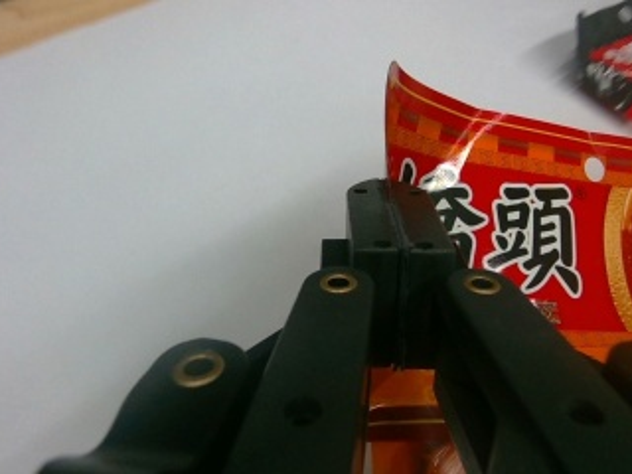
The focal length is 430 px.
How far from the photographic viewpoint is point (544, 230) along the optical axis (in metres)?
0.113

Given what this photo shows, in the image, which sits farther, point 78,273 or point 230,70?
point 230,70

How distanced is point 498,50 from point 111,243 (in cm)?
22.4

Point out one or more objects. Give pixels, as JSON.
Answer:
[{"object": "red pouch", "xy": [571, 237]}]

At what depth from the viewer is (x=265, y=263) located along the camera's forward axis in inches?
6.91

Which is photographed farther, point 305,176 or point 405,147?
point 305,176

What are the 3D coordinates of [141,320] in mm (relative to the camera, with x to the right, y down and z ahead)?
(-64, 31, 165)

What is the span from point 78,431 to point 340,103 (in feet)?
0.571

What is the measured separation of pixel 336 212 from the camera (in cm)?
18.6

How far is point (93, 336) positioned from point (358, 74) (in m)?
0.172

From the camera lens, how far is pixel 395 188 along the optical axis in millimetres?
119

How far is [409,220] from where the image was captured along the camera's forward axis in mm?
97

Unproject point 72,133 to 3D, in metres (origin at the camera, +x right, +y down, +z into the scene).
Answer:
(-0.112, -0.048, 0.208)

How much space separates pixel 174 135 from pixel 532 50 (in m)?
0.202

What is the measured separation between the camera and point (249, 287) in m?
0.171

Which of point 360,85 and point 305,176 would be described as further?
point 360,85

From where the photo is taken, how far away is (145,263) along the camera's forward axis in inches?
6.95

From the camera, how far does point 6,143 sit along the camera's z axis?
0.206 metres
